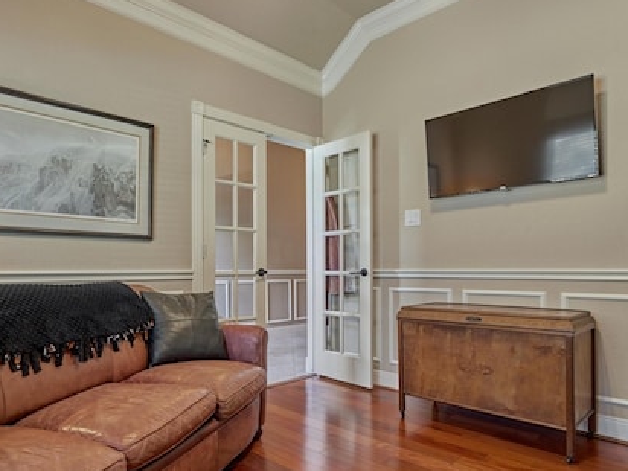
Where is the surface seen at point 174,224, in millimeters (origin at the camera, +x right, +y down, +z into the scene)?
(-997, -71, 2932)

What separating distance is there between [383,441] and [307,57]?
308 centimetres

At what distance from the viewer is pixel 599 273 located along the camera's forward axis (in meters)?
2.59

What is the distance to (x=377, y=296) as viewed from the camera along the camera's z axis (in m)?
3.52

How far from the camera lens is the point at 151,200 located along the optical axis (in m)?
2.79

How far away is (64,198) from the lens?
7.73 ft

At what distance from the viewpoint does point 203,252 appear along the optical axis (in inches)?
121

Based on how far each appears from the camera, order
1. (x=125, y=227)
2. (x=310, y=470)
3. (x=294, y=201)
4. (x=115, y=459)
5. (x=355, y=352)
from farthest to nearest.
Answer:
(x=294, y=201) → (x=355, y=352) → (x=125, y=227) → (x=310, y=470) → (x=115, y=459)

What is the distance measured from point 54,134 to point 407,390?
103 inches

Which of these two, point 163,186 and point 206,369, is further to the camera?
point 163,186

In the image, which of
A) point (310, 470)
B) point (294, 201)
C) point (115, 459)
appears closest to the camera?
point (115, 459)

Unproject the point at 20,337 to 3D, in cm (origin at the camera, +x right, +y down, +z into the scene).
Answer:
(-119, 41, 157)

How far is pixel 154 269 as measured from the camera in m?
2.80

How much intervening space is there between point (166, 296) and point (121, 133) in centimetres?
111

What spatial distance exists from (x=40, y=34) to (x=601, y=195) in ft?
10.8

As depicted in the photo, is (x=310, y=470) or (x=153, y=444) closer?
(x=153, y=444)

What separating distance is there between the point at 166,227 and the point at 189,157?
0.55 meters

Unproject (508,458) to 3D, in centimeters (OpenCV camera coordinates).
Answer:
(96, 113, 220)

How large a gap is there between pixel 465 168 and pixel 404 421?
171 cm

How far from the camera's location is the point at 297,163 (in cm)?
713

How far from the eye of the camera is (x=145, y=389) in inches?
65.8

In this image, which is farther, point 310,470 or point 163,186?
point 163,186

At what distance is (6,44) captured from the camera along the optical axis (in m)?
2.19
